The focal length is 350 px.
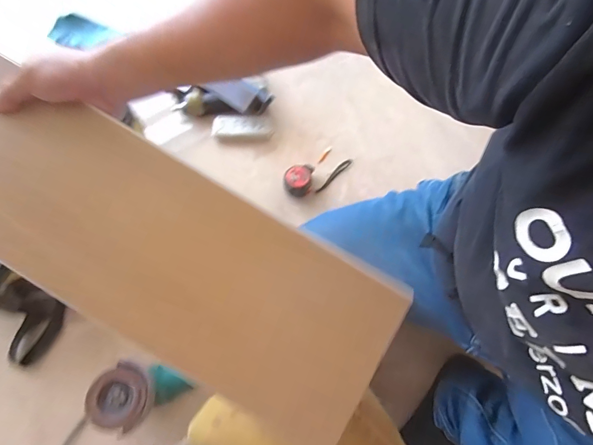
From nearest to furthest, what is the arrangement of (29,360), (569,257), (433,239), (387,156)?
(569,257) < (433,239) < (29,360) < (387,156)

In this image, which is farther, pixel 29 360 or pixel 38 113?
pixel 29 360

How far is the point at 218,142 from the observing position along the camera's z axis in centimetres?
85.7

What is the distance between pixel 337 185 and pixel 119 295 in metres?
0.56

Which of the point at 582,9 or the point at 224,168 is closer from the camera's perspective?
the point at 582,9

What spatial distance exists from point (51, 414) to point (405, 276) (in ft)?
2.18

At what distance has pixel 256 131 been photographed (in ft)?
2.78

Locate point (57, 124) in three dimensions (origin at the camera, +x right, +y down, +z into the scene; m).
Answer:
(-0.252, -0.104, 0.370)

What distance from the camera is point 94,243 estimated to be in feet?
1.18

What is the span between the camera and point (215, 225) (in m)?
0.36

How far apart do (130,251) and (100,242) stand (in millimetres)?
33

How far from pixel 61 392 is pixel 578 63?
2.789 ft

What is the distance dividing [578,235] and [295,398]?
0.26m

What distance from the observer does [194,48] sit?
1.065 feet

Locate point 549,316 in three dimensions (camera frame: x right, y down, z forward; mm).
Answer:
(161, 60, 223)

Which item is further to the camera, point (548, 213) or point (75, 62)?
point (75, 62)

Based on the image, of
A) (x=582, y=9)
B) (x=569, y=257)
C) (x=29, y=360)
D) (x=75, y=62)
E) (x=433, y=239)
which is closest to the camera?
(x=582, y=9)

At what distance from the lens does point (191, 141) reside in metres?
0.86

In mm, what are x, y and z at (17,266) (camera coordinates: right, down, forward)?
(-277, 43, 348)

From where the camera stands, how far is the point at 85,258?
35.5 cm

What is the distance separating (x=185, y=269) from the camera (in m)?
0.36

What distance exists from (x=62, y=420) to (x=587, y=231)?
2.633 ft

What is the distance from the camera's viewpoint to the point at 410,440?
0.59 m
